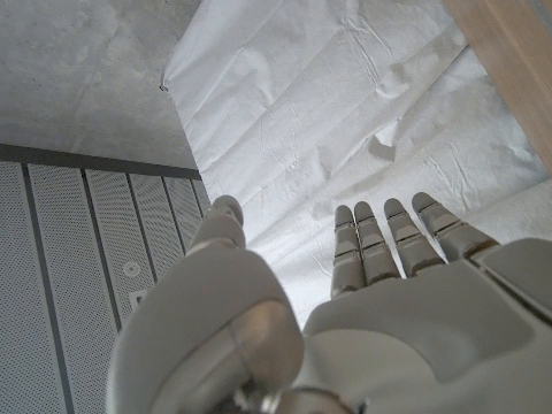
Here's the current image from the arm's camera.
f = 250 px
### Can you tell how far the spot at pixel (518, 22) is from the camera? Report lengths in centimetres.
29.1

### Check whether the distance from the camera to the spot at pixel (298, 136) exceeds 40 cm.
yep

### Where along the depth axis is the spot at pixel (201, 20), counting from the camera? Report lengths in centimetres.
97.8

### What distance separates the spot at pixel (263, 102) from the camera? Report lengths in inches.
32.4

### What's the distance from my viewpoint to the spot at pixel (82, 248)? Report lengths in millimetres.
1240

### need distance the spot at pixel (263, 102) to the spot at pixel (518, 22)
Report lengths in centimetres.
63.6

